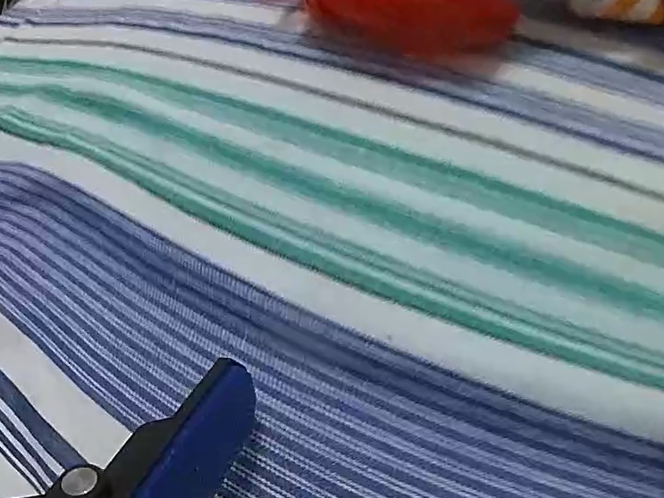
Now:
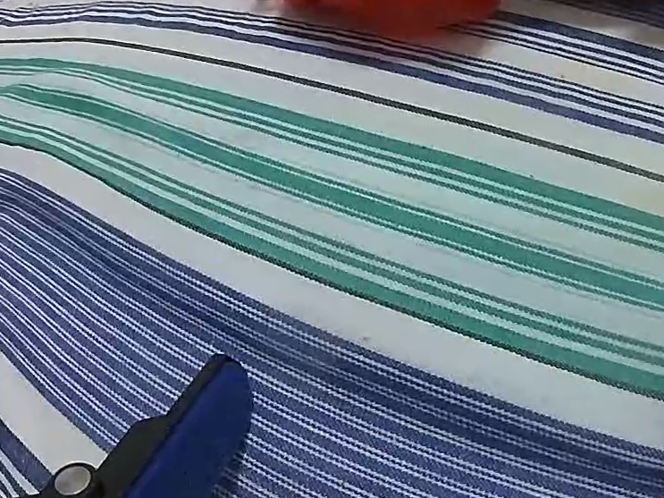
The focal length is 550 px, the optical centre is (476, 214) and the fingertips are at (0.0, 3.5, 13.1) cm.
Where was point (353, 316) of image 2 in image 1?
[376, 315]
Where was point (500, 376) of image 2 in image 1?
[512, 372]
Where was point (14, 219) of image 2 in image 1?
[45, 215]
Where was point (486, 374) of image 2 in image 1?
[499, 369]
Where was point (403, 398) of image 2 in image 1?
[422, 391]
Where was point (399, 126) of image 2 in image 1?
[419, 141]
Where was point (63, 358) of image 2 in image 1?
[96, 348]
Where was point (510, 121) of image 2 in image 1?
[523, 139]
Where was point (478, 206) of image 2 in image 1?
[492, 218]
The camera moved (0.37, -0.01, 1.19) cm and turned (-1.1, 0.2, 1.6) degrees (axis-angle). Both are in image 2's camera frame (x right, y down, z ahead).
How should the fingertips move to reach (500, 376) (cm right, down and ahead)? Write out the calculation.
In image 1: (512, 372)
Lens distortion: small
With the camera's turn undone = (512, 372) rotated by (1.1, -0.2, -1.6) degrees = (514, 360)
Disparity in y = 360 - 376 = -16 px
Pixels from centre = 360 - 214 = 146 px
Depth = (focal length * move down - pixels from centre * move ahead) / disparity = (550 * (-0.01) - 146 * 1.19) / (-16) = (-5.5 - 173.74) / (-16) = -179.24 / (-16) = 11.2 cm
Right of the camera = (x - centre x) * depth / focal length = (500 - 476) * 11.2 / 550 = 0.5 cm
Down from the camera = (y - centre y) * depth / focal length = (376 - 214) * 11.2 / 550 = 3.3 cm
From the fingertips = (right, down, depth) - fingertips = (0.5, 3.3, 11.2) - (0.0, 3.5, 13.1) = (0.5, -0.2, -1.9) cm
If I closed now, would that point be between the fingertips? yes
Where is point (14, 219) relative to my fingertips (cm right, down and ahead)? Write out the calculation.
In image 1: (45, 215)
Lens distortion: too large to triangulate
Estimated depth ~ 13.6 cm
Right of the camera ~ -15.6 cm
Down from the camera ~ 0.2 cm
From the fingertips = (right, down, depth) - fingertips = (-15.6, 0.2, 13.6) - (0.0, 3.5, 13.1) = (-15.6, -3.3, 0.5) cm
If I closed now, would that point be between the fingertips? no
